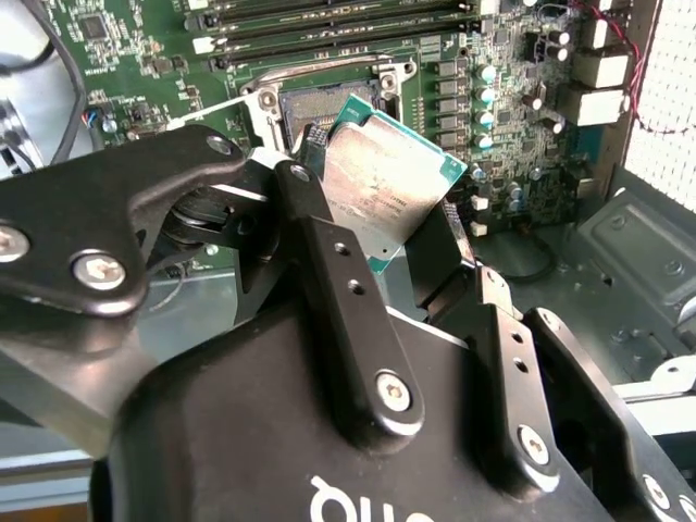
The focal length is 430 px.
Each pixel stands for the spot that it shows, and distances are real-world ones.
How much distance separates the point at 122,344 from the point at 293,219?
4.5 centimetres

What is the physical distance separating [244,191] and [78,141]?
0.779 ft

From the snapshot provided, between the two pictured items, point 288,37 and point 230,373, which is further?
point 288,37

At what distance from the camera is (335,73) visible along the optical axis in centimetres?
24.9

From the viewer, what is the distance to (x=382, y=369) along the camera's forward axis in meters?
0.069

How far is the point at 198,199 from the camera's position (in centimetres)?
10.2

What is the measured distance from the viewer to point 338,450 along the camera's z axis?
6.2 cm

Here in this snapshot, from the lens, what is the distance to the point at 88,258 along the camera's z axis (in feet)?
0.206

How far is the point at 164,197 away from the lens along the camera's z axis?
86mm

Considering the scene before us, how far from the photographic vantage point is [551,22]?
238 mm

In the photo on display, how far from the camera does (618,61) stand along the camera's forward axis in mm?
226

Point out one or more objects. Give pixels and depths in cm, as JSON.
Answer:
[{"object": "cpu", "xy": [386, 179], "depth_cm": 14.8}, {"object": "dark square socket", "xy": [327, 109], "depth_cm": 25.8}]

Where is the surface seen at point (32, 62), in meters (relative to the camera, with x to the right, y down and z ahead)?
(-0.179, -0.113, 0.244)

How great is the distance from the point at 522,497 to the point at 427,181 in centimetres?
10.3

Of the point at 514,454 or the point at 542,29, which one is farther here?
the point at 542,29

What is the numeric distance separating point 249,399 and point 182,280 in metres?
0.269

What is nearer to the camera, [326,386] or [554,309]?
[326,386]

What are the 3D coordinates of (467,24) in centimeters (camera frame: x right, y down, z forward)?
(6.6, -12.8, 23.2)
